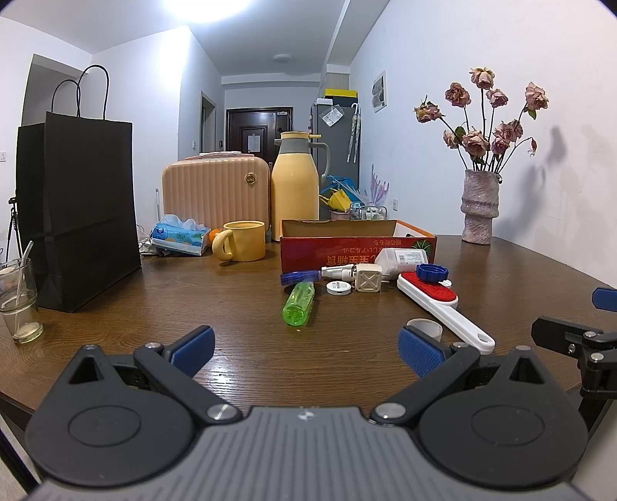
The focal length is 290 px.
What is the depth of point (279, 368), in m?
0.282
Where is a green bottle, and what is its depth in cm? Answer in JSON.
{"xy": [296, 310], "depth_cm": 36.3}
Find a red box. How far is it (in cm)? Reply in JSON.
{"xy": [309, 244], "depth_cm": 54.3}
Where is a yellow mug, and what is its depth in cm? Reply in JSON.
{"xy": [241, 241], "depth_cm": 61.5}
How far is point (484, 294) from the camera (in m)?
0.447
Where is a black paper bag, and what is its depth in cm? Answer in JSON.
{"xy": [76, 205], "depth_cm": 35.6}
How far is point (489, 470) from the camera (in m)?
0.035
